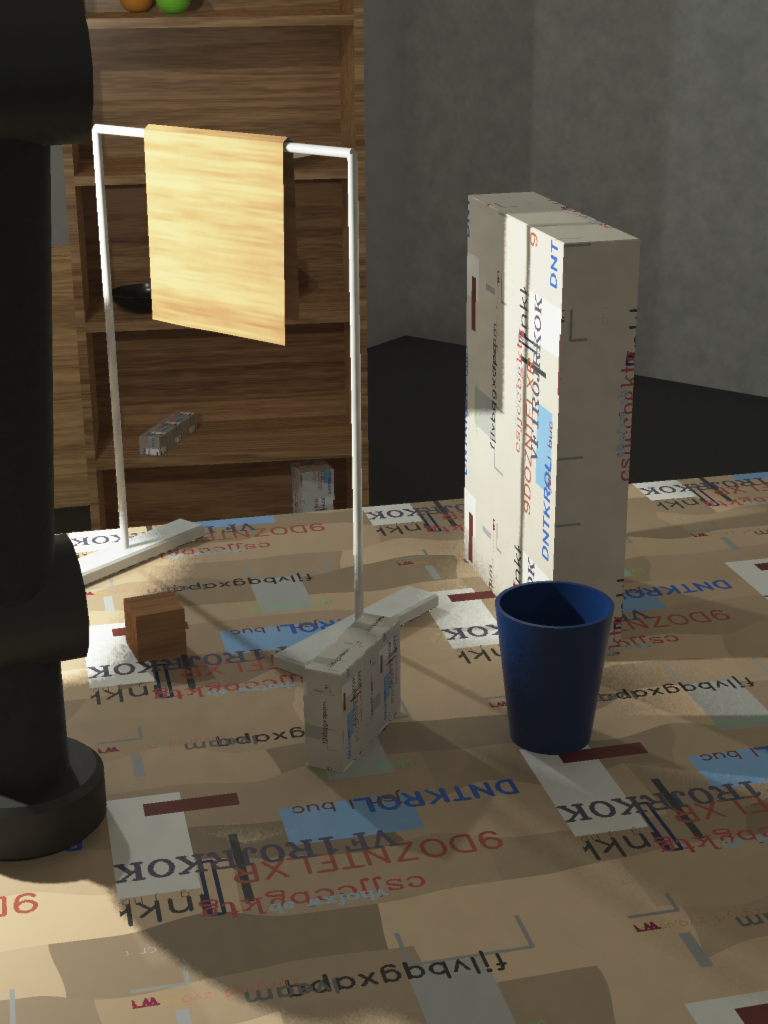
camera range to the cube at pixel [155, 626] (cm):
114.4
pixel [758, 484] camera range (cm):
150.5
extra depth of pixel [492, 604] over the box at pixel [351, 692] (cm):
25.4
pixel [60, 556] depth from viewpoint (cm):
88.3
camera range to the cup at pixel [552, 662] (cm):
98.3
